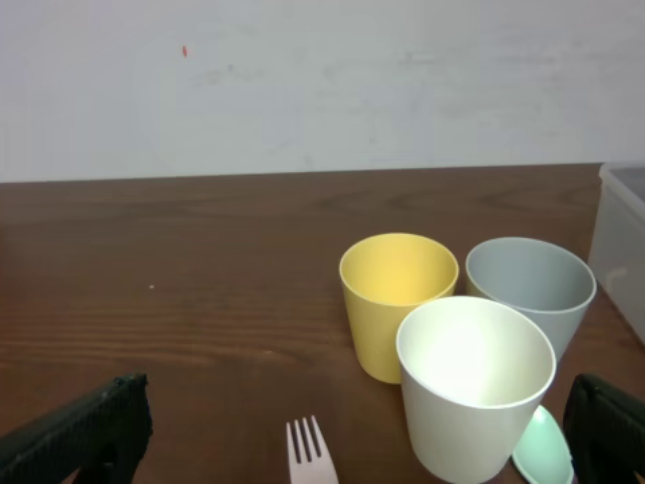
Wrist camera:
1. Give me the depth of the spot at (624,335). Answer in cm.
roughly 31.6 centimeters
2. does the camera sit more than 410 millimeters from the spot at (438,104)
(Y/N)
Y
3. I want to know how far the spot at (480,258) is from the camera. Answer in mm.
roughly 287 millimeters
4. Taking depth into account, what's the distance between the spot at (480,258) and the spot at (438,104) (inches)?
roughly 12.6 inches
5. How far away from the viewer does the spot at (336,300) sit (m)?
roughly 0.379 meters
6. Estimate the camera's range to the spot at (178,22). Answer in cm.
roughly 51.4 centimeters
